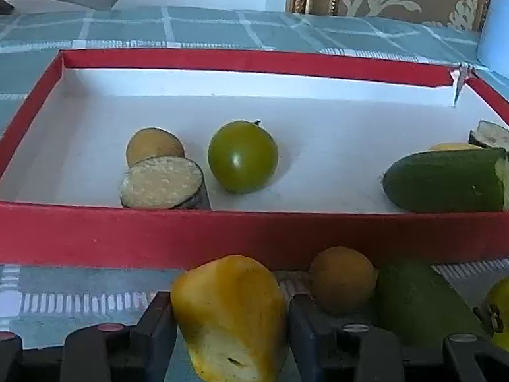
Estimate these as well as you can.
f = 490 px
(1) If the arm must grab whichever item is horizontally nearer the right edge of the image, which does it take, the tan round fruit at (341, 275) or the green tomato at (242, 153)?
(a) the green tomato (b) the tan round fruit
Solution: b
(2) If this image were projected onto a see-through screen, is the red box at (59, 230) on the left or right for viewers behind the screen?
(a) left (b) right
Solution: b
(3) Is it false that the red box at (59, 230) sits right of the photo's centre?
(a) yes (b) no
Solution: a
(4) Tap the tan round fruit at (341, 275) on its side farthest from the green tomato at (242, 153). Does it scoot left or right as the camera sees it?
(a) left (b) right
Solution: a
